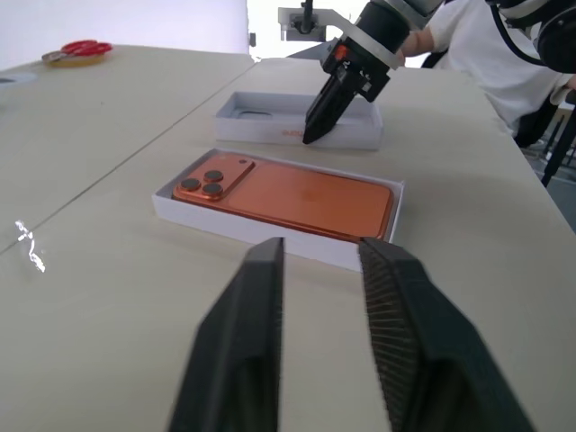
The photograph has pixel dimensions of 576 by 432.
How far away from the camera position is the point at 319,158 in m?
0.37

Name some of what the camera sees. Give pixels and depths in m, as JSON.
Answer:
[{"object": "lid", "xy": [271, 134], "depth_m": 0.388}]

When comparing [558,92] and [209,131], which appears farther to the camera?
[558,92]

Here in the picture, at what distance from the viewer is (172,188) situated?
11.45 inches

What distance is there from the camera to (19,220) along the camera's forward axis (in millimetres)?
276

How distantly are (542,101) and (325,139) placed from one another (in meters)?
0.90

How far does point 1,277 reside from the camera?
0.752 ft

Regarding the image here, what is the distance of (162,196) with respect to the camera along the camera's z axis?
0.28 metres

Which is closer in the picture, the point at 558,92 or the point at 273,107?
the point at 273,107

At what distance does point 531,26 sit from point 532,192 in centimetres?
14.8

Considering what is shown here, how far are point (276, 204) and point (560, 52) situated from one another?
277mm

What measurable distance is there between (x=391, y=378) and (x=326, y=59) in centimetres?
32.2

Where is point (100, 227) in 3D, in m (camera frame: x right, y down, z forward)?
(-0.145, 0.006, 0.271)

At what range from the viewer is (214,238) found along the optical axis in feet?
0.86

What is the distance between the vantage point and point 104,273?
0.760 feet

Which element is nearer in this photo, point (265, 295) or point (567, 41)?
point (265, 295)

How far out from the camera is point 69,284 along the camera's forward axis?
0.22 metres

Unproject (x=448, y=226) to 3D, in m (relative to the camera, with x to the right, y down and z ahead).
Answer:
(0.126, 0.006, 0.279)
